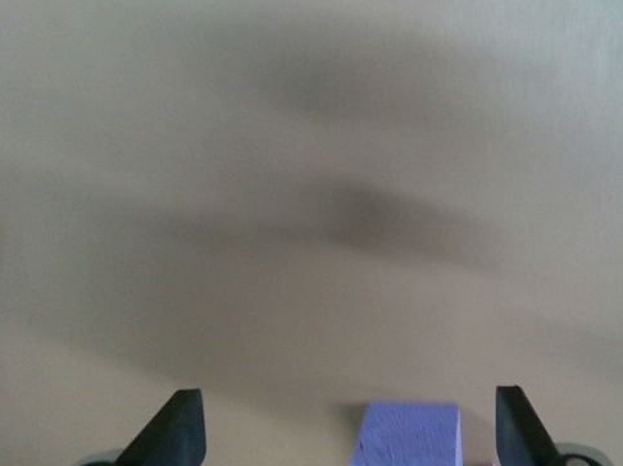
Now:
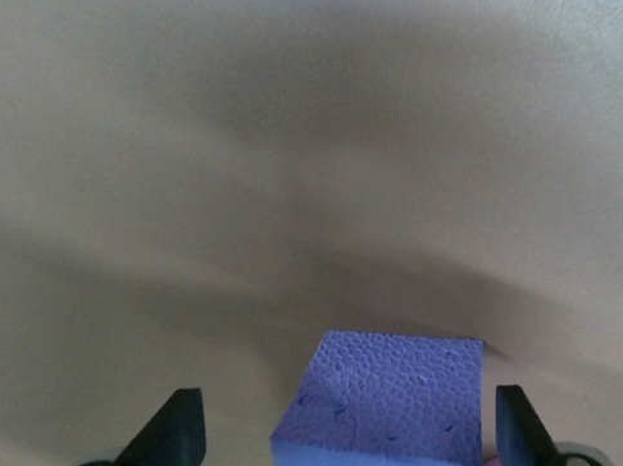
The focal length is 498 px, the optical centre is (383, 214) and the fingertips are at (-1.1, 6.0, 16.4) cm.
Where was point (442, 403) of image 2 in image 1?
[437, 443]
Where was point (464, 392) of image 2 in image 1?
[449, 436]
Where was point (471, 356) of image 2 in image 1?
[452, 416]
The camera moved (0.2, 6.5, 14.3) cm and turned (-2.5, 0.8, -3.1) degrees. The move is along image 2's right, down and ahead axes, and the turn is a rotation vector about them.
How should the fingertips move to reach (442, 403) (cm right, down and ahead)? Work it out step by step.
In image 1: (437, 443)
Lens distortion: small
With the camera's turn undone = (437, 443) rotated by (2.5, -0.8, 3.1) degrees = (417, 419)
Shift in x = 417 - 442 = -25 px
Pixels from centre = 417 - 383 = 34 px
Depth = (focal length × move right - pixels from centre × move ahead) / shift = (498 × 0.2 - 34 × 14.3) / (-25) = (99.6 - 486.2) / (-25) = -386.6 / (-25) = 15.5 cm
Right of the camera = (x - centre x) × depth / focal length = (442 - 383) × 15.5 / 498 = 1.8 cm
Down from the camera = (y - centre y) × depth / focal length = (403 - 214) × 15.5 / 498 = 5.9 cm
From the fingertips = (right, down, depth) - fingertips = (1.8, 5.9, 15.5) - (-1.1, 6.0, 16.4) = (2.9, -0.1, -0.9) cm
If I closed now, would that point be between the fingertips? maybe
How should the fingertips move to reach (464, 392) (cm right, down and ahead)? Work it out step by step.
In image 1: (449, 436)
Lens distortion: small, but the parallax is too slight for a reliable depth
Depth ≈ 15.2 cm
Right of the camera = (x - centre x) × depth / focal length = (464 - 383) × 15.2 / 498 = 2.5 cm
Down from the camera = (y - centre y) × depth / focal length = (392 - 214) × 15.2 / 498 = 5.4 cm
From the fingertips = (right, down, depth) - fingertips = (2.5, 5.4, 15.2) - (-1.1, 6.0, 16.4) = (3.6, -0.6, -1.2) cm
If I closed now, would that point be between the fingertips? maybe
